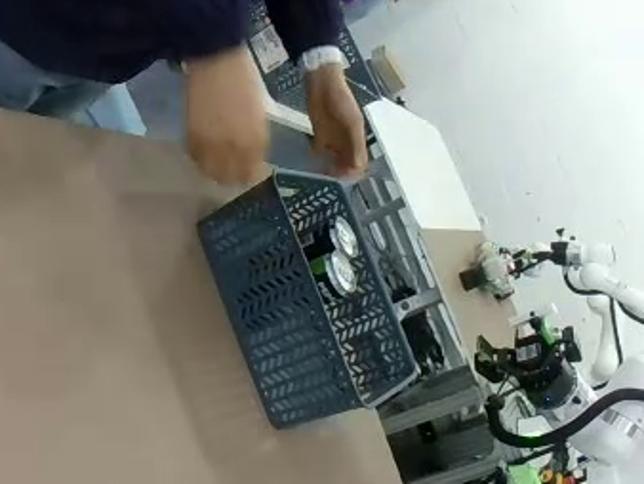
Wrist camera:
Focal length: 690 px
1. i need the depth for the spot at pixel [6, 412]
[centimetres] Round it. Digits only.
49
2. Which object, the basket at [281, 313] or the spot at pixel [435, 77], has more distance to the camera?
spot at pixel [435, 77]
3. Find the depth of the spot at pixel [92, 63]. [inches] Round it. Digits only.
29
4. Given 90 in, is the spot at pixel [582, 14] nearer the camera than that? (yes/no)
no
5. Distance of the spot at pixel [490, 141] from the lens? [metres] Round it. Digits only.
4.08
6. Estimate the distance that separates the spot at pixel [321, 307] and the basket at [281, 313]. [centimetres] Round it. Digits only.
5
